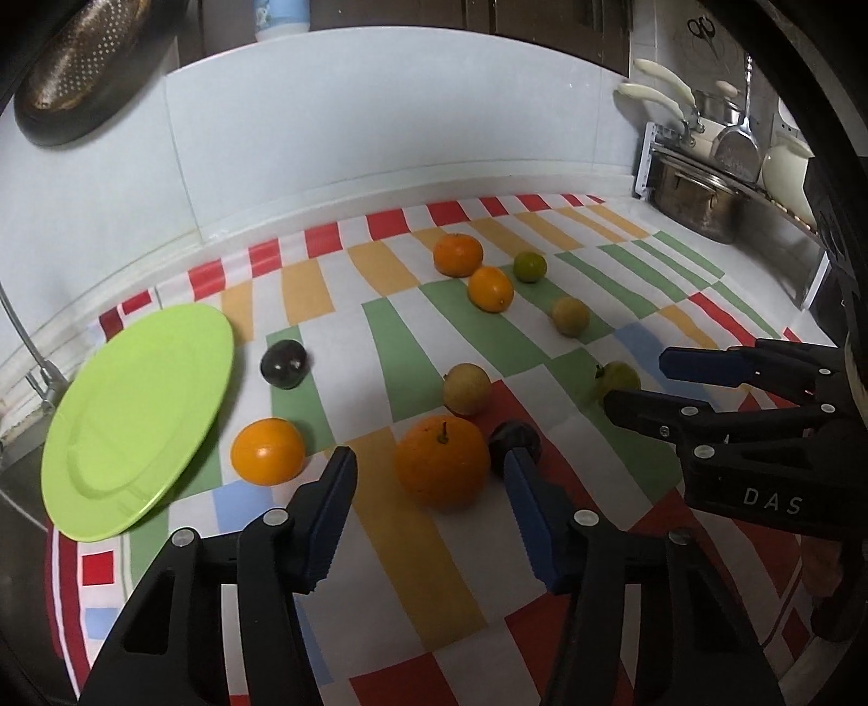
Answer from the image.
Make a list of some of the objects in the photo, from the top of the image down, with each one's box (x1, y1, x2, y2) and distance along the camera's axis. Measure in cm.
- metal dish rack: [634, 122, 831, 310], 40.5 cm
- striped tablecloth: [48, 194, 809, 706], 23.0 cm
- orange fruit: [433, 234, 483, 278], 26.1 cm
- small green fruit: [513, 251, 547, 283], 25.8 cm
- orange fruit: [468, 267, 514, 313], 22.6 cm
- small brown fruit: [551, 297, 591, 338], 21.1 cm
- dark purple fruit: [260, 340, 308, 390], 18.2 cm
- small brown fruit: [443, 363, 492, 417], 16.6 cm
- orange fruit: [395, 415, 490, 510], 12.5 cm
- orange fruit: [231, 418, 305, 486], 13.6 cm
- dark purple fruit: [488, 420, 542, 478], 14.5 cm

